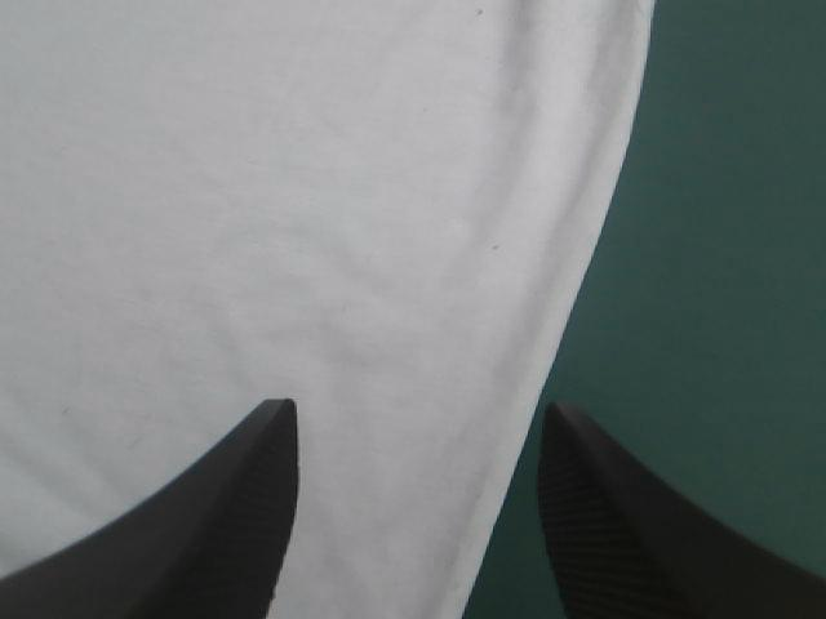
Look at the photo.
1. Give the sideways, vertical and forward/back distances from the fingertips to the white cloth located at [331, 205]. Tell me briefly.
1.5 inches left, 0.2 inches up and 6.7 inches forward.
